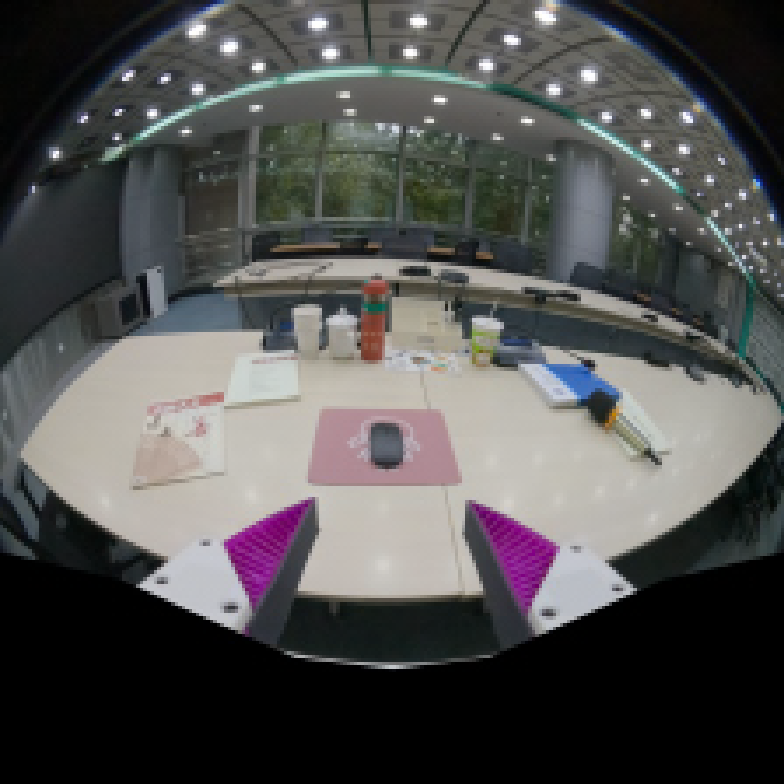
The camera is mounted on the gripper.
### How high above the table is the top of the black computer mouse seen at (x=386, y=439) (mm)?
20

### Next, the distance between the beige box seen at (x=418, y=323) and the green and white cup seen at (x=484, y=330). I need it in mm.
233

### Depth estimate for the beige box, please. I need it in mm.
952

